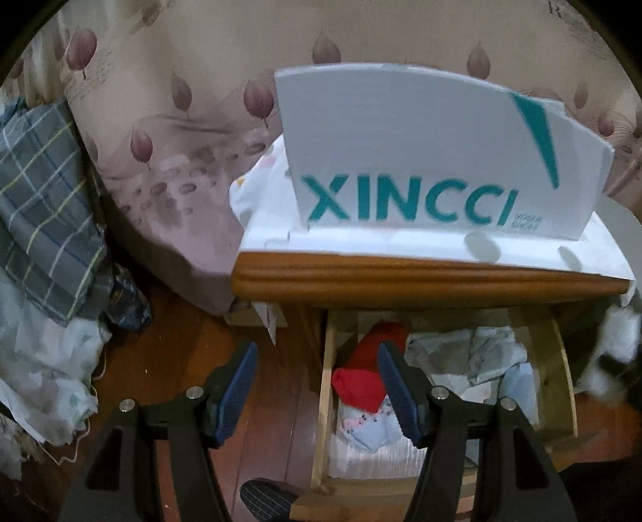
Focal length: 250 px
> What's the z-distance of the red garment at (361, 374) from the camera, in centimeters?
Approximately 24.9 centimeters
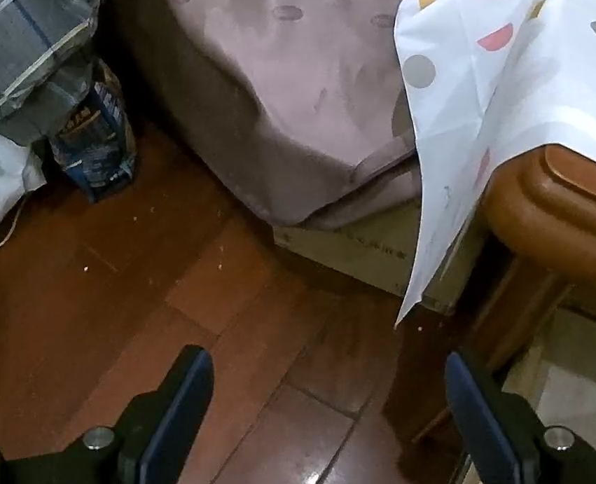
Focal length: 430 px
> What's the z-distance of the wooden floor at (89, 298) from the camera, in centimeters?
Approximately 63.8 centimeters
